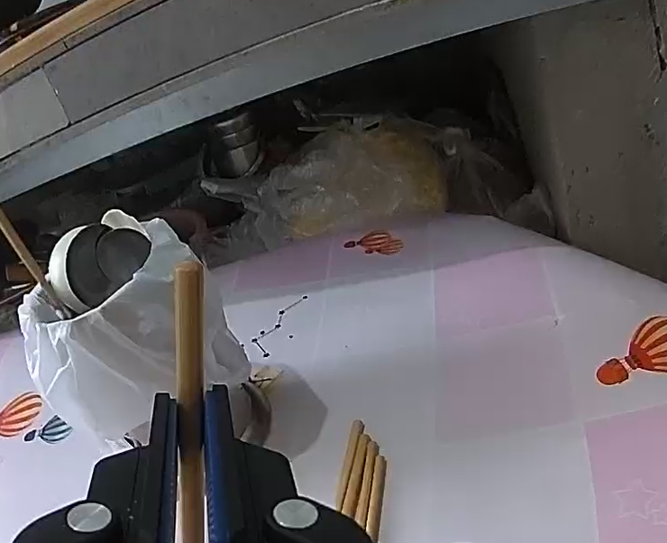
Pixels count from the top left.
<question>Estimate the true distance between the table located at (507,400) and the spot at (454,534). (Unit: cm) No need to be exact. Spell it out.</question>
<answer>Ten centimetres</answer>
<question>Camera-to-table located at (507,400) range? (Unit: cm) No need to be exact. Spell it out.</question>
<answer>Thirty-five centimetres</answer>
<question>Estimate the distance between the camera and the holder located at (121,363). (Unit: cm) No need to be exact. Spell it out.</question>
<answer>Twenty-nine centimetres</answer>
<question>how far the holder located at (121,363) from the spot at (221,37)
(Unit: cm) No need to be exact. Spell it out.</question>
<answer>Twenty-three centimetres</answer>
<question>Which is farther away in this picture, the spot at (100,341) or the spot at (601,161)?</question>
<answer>The spot at (601,161)</answer>
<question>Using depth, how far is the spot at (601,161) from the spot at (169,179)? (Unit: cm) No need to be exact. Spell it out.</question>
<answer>Seventy-two centimetres</answer>
